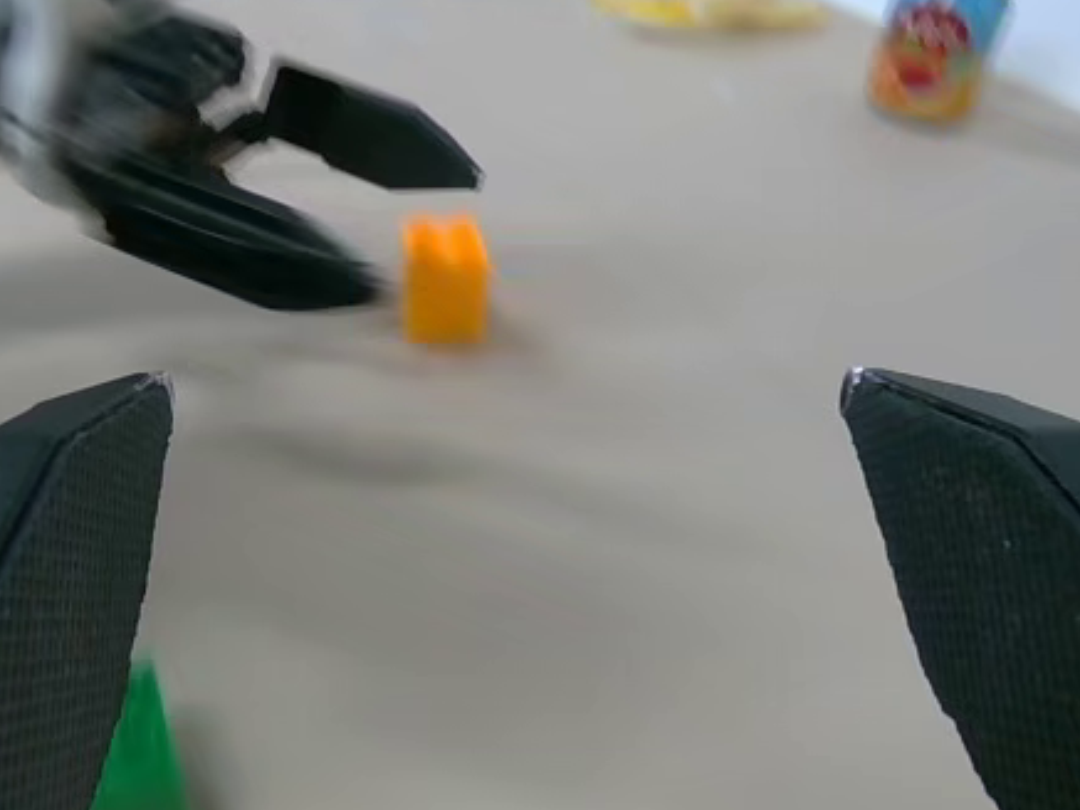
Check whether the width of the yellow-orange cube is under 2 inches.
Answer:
Yes
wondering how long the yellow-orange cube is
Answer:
1.8 inches
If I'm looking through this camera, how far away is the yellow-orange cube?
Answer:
13.8 inches
